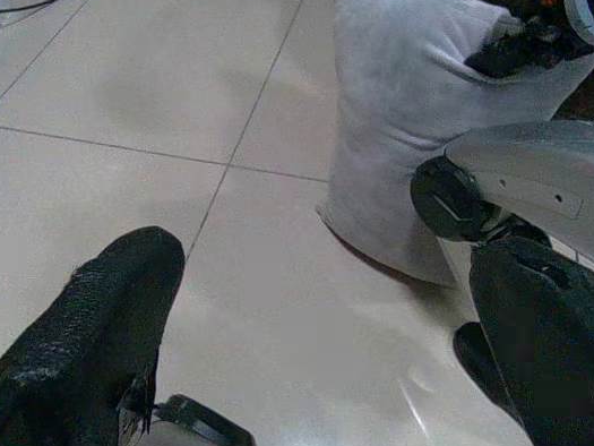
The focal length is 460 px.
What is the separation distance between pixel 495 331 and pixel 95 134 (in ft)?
3.12

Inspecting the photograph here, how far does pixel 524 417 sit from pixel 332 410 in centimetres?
56.4

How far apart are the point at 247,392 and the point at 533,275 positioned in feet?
1.97

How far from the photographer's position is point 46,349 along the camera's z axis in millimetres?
61

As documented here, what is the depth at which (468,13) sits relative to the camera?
0.43m

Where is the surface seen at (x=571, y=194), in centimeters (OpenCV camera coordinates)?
(19.3, -2.0, 32.8)

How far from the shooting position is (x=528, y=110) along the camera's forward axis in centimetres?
44.6

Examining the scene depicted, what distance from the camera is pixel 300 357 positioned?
65.2 centimetres

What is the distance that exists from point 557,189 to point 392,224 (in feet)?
0.94

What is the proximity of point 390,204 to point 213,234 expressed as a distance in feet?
1.05

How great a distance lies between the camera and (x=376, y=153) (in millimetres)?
555

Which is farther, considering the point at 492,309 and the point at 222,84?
the point at 222,84

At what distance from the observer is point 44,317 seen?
0.07 m

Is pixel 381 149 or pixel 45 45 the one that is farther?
pixel 45 45

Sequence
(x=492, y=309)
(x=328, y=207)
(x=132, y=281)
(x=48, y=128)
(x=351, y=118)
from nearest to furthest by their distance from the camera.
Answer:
(x=132, y=281), (x=492, y=309), (x=351, y=118), (x=328, y=207), (x=48, y=128)

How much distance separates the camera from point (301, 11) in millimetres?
1074

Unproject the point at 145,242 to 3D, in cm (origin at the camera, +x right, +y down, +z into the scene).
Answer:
(-3.0, 0.4, 9.0)

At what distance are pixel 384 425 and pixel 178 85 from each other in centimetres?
75.7

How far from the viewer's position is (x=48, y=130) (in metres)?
0.93

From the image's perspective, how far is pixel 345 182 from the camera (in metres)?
0.64

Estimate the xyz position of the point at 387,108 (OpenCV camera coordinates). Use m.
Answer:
(0.100, -0.127, 0.511)

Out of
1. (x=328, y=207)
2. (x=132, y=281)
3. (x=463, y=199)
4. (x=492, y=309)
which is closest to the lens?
(x=132, y=281)
